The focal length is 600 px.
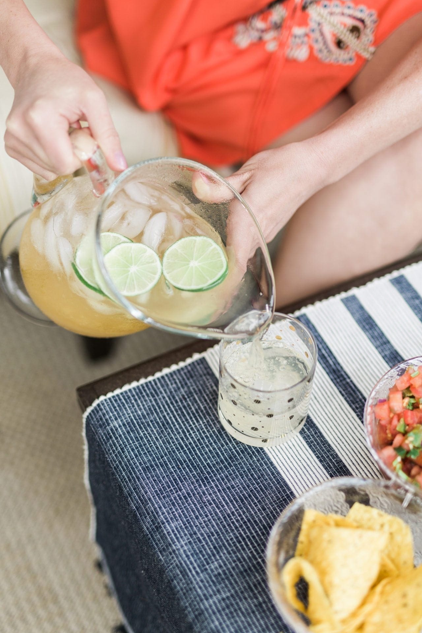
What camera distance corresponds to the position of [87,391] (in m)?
0.78

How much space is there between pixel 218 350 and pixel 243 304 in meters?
0.20

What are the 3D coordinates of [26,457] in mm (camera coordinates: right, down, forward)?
(-399, 306, 1298)

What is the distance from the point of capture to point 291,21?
0.99 metres

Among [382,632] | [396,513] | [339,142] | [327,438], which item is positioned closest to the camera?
[382,632]

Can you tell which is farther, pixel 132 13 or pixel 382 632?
pixel 132 13

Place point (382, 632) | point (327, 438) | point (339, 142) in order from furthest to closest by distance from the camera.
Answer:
point (339, 142), point (327, 438), point (382, 632)

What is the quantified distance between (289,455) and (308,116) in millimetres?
649

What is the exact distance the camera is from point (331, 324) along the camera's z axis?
2.80 ft

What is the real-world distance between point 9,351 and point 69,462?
1.08 ft

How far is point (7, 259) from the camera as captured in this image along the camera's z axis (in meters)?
1.05

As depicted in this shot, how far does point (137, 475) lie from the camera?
711 millimetres

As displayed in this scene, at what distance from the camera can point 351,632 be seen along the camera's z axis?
1.72 feet

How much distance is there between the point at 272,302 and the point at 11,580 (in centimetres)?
85

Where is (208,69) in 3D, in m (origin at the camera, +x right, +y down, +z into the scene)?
(0.00, -0.44, 1.04)

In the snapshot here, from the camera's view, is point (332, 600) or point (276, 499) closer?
point (332, 600)

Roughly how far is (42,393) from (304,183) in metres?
0.83

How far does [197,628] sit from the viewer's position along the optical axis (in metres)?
0.61

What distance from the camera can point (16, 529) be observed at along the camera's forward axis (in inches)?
47.4

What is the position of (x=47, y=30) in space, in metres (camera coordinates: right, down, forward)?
(-0.32, -0.56, 1.17)

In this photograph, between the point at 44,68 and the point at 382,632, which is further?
the point at 44,68

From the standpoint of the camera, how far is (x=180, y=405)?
77cm

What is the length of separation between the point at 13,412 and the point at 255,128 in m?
0.82
